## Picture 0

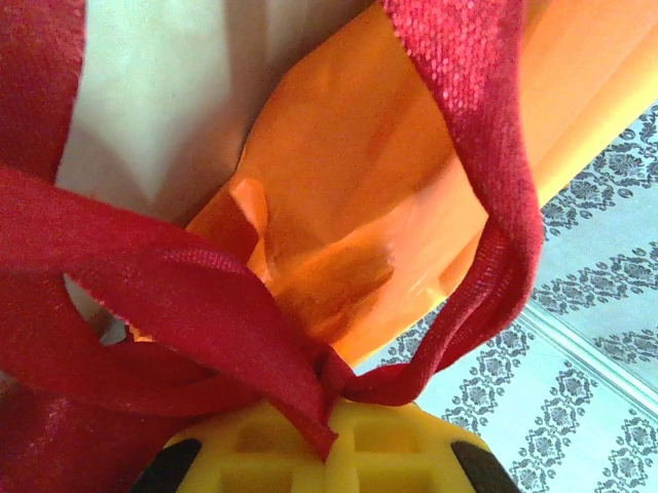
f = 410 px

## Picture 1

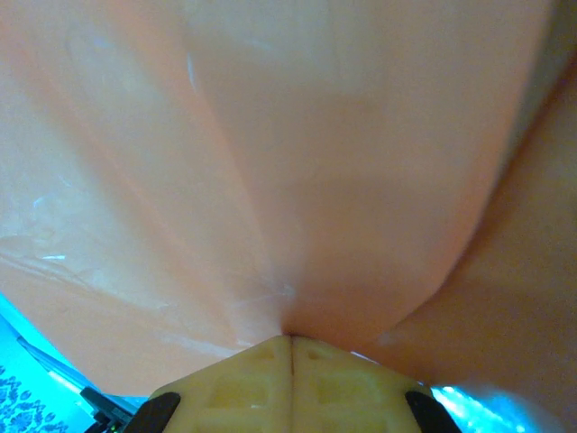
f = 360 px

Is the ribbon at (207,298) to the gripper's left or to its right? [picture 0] left
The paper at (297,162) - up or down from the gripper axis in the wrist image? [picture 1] up
